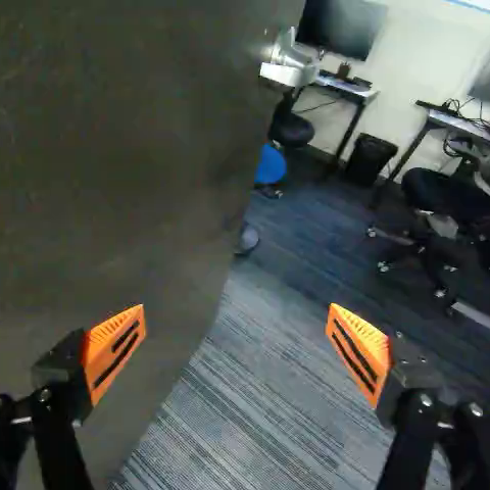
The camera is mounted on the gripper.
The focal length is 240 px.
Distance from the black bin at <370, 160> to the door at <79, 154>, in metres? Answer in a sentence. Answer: A straight line from the door at <79, 154> to the black bin at <370, 160> would be 2.705 m long.
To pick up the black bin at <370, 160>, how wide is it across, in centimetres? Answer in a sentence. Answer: The width across the black bin at <370, 160> works out to 31.3 cm.
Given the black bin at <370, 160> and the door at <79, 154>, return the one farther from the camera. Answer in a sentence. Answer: Of the black bin at <370, 160> and the door at <79, 154>, the camera is farther from the black bin.
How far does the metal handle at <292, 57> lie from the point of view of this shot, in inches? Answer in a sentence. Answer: Relative to the camera, the metal handle at <292, 57> sits at a depth of 13.7 in.
